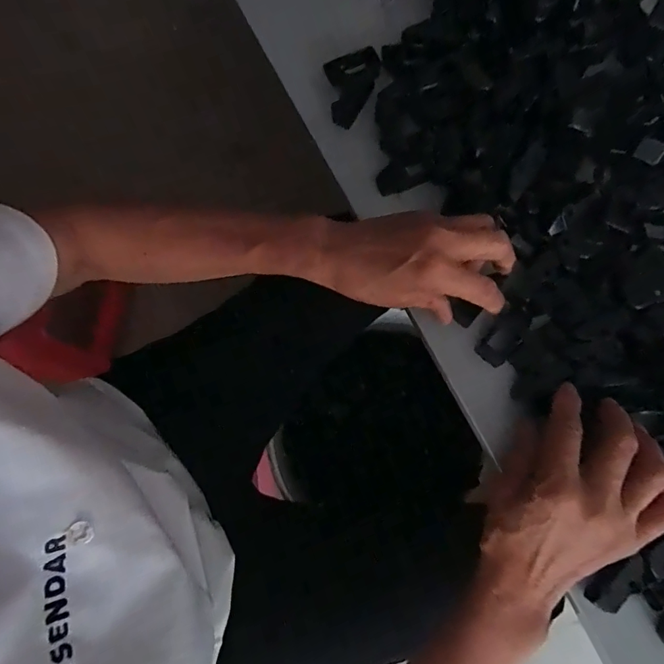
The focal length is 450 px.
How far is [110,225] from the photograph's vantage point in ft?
1.080

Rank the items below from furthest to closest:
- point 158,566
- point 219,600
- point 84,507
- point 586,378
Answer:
point 219,600, point 586,378, point 158,566, point 84,507

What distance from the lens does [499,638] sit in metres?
0.275

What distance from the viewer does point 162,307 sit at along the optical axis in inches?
34.13

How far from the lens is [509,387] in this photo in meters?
0.333

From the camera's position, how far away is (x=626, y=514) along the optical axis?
254mm

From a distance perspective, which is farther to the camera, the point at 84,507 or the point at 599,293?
the point at 599,293

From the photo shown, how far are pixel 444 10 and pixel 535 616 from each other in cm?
47.7

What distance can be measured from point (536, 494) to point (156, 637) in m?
0.224

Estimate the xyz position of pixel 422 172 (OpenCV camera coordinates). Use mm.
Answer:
(77, -135, 370)

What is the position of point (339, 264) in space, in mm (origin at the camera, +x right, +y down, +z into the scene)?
(6, -48, 308)

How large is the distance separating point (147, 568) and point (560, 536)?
0.779 ft

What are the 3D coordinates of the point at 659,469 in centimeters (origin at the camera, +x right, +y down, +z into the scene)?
(19.2, 8.0, 25.3)

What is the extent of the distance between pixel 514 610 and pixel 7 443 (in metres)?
0.293

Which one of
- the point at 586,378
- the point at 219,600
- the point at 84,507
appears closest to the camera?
the point at 84,507

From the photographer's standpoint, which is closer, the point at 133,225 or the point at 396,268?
the point at 396,268

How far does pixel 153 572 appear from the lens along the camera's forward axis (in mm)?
260

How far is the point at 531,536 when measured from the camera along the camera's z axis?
0.266 m

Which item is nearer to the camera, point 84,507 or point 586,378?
point 84,507

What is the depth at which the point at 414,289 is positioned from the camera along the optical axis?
29.7 cm

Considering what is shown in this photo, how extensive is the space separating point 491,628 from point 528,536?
0.211ft

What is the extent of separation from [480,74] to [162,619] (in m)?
0.437

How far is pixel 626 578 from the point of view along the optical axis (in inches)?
11.24
